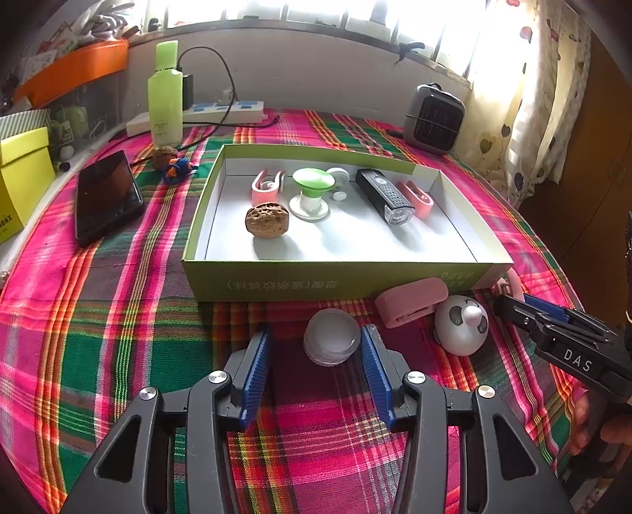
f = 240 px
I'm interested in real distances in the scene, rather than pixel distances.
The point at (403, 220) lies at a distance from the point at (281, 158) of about thirteen centimetres.
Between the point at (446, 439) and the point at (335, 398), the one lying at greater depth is the point at (335, 398).
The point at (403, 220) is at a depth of twenty-one centimetres.
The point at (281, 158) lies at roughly twenty-one centimetres from the camera.
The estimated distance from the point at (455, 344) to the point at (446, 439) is ten centimetres.
